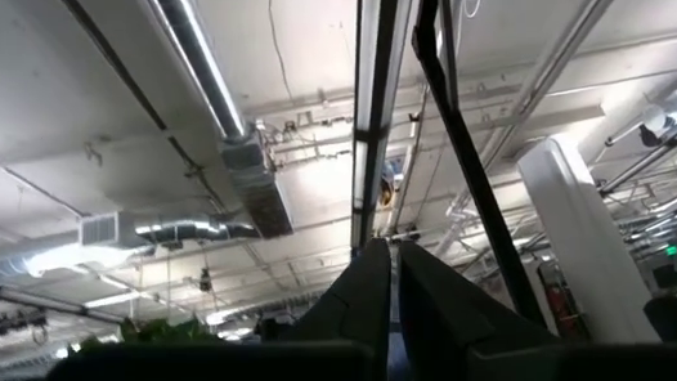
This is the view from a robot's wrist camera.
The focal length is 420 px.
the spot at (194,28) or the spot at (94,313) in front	the spot at (194,28)
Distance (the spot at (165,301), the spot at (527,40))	14.1 ft
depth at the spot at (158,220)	11.1 ft
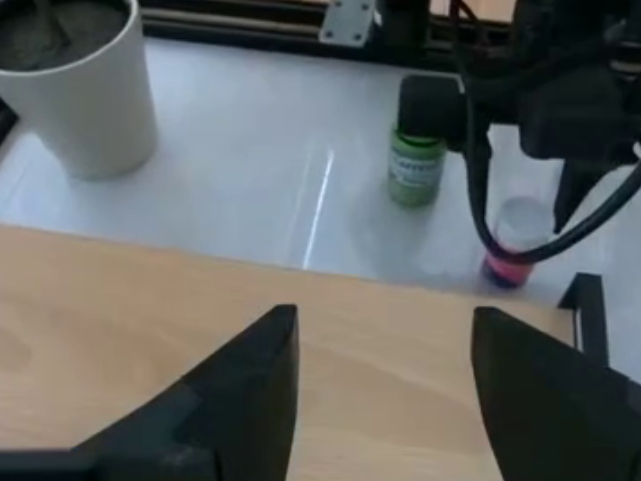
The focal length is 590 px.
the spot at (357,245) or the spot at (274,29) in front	the spot at (357,245)
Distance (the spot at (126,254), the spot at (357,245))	0.7 ft
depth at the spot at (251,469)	0.2 ft
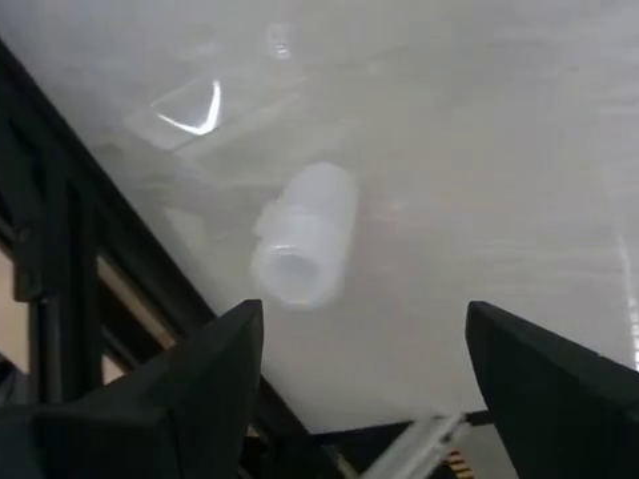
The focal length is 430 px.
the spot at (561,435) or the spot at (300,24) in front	the spot at (561,435)
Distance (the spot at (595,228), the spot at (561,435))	0.6 ft
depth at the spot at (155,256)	0.8 ft
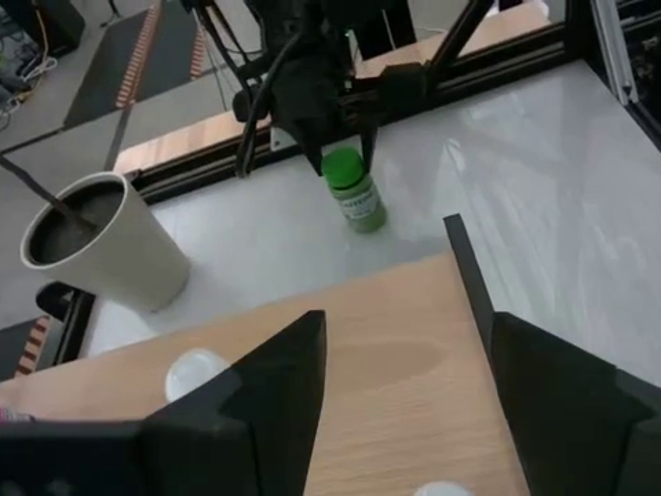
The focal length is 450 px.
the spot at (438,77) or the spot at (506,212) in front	the spot at (506,212)
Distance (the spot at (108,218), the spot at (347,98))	1.0 ft
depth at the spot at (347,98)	1.4 ft
